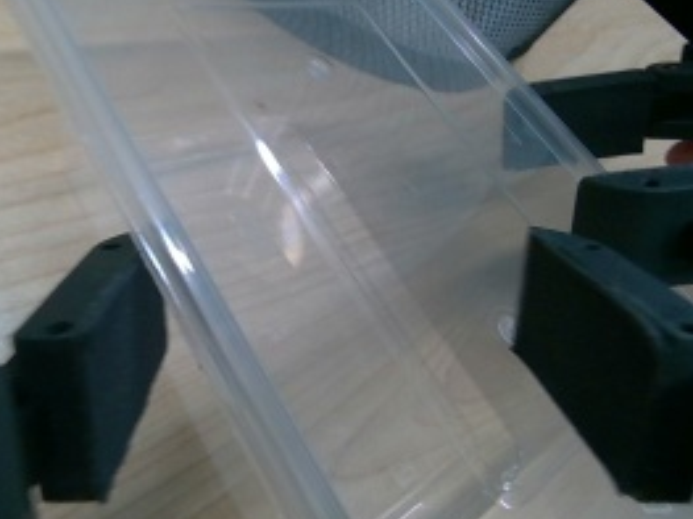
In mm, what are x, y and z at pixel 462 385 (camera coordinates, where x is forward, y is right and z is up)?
(183, 35, -39)

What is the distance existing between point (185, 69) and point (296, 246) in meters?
0.07

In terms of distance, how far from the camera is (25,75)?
6.36 inches

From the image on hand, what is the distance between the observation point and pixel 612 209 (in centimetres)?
10.1

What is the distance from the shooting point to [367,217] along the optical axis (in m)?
0.20

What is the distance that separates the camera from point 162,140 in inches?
6.81

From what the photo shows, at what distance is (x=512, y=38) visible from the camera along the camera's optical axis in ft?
0.90

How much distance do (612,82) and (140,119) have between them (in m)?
0.14

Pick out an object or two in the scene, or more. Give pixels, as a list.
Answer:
- clear container (306,264)

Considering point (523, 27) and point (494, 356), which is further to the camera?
point (523, 27)

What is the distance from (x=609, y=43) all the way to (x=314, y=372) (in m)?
0.35

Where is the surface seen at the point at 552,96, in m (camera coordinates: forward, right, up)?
(0.166, 0.057, 0.046)

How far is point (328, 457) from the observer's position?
149mm

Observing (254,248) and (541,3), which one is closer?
(254,248)

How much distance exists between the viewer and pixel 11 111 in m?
0.15

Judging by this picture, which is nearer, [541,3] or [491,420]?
[491,420]

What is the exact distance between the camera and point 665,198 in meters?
0.10

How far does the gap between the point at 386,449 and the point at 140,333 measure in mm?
94
